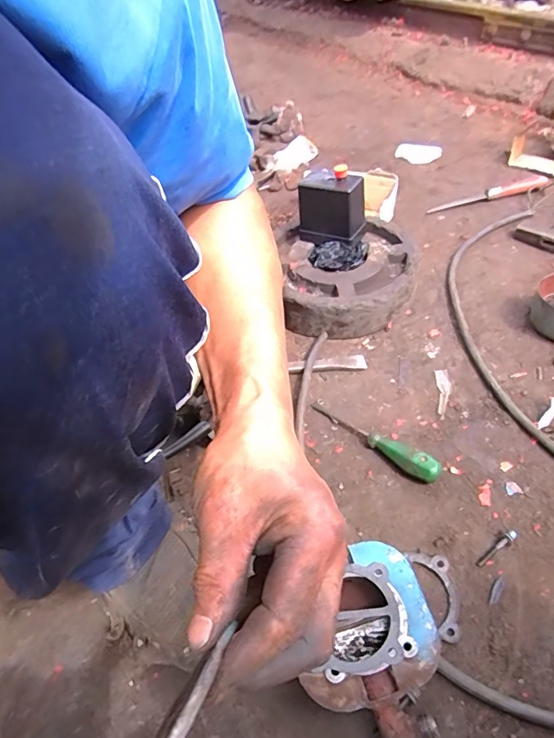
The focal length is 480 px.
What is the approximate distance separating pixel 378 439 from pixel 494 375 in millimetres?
199

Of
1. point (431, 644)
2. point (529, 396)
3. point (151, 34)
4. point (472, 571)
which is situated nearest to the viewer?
point (151, 34)

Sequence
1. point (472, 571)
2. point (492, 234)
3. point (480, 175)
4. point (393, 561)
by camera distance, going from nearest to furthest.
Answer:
point (393, 561) < point (472, 571) < point (492, 234) < point (480, 175)

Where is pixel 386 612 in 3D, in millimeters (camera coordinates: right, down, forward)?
(92, 205, 380)

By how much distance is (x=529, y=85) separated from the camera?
1204 millimetres

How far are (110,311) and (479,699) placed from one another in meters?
0.428

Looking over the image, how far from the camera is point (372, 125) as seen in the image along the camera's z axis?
1.236m

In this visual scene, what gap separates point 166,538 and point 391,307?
43.2 centimetres

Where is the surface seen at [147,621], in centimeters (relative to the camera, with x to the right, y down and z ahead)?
(-11.2, 22.0, 39.8)

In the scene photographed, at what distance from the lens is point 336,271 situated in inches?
27.71

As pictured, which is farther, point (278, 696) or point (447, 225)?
point (447, 225)

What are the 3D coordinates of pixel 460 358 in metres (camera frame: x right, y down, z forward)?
(0.253, -0.012, 0.653)

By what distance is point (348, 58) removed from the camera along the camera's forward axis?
1538mm

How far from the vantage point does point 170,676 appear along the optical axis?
406mm

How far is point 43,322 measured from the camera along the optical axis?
0.404 feet

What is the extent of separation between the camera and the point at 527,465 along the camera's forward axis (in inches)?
20.76

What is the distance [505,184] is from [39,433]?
3.370 feet

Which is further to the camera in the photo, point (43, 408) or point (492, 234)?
point (492, 234)

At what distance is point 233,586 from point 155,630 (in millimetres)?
243

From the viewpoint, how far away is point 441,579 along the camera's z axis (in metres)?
0.439

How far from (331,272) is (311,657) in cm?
57.1

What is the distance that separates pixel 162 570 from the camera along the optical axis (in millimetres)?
421

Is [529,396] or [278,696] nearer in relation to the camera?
[278,696]
